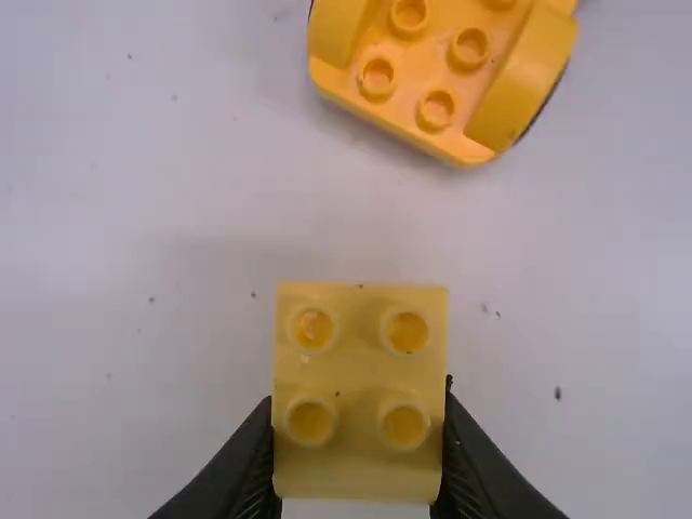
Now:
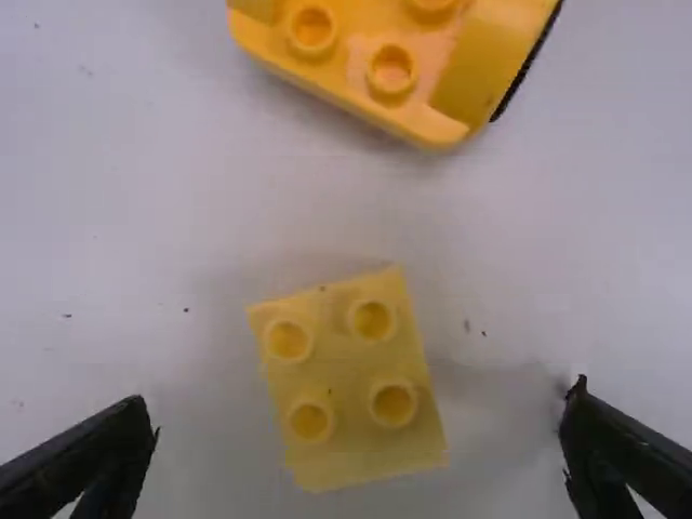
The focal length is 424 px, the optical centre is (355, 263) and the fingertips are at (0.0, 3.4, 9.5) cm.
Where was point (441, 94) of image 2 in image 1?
[474, 126]
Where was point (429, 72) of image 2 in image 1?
[465, 110]
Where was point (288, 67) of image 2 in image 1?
[355, 102]
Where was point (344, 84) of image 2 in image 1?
[399, 117]
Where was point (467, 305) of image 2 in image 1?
[485, 292]
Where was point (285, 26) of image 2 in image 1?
[355, 71]
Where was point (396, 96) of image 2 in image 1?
[440, 128]
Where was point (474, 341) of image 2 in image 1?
[489, 322]
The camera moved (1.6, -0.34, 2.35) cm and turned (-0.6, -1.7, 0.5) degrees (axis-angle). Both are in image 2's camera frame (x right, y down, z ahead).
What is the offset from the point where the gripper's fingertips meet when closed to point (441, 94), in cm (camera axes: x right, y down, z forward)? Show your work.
In image 1: (474, 126)
Lens distortion: small
With the camera's turn undone = (474, 126) rotated by (0.6, 1.7, -0.5) degrees = (487, 119)
Parallax in x = 487 - 441 = 46 px
Pixels from centre = 487 - 355 = 132 px
Depth = (focal length · move right - pixels from centre · move ahead) / parallax = (424 · 1.6 - 132 · 2.35) / 46 = (678.4 - 310.2) / 46 = 368.2 / 46 = 8.0 cm
Right of the camera = (x - centre x) · depth / focal length = (441 - 355) · 8.0 / 424 = 1.6 cm
Down from the camera = (y - centre y) · depth / focal length = (94 - 263) · 8.0 / 424 = -3.2 cm
Offset = (right, down, depth) - fingertips = (1.6, -3.2, 8.0) - (0.0, 3.4, 9.5) = (1.6, -6.6, -1.5) cm
Between the fingers? no
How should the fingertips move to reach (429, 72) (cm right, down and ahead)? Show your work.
In image 1: (465, 110)
Lens distortion: small
With the camera's turn undone = (465, 110) rotated by (0.6, 1.7, -0.5) degrees = (478, 103)
Parallax in x = 478 - 429 = 49 px
Pixels from centre = 478 - 355 = 123 px
Depth = (focal length · move right - pixels from centre · move ahead) / parallax = (424 · 1.6 - 123 · 2.35) / 49 = (678.4 - 289.05) / 49 = 389.35 / 49 = 7.9 cm
Right of the camera = (x - centre x) · depth / focal length = (429 - 355) · 7.9 / 424 = 1.4 cm
Down from the camera = (y - centre y) · depth / focal length = (72 - 263) · 7.9 / 424 = -3.6 cm
Offset = (right, down, depth) - fingertips = (1.4, -3.6, 7.9) - (0.0, 3.4, 9.5) = (1.4, -7.0, -1.6) cm
Between the fingers? no
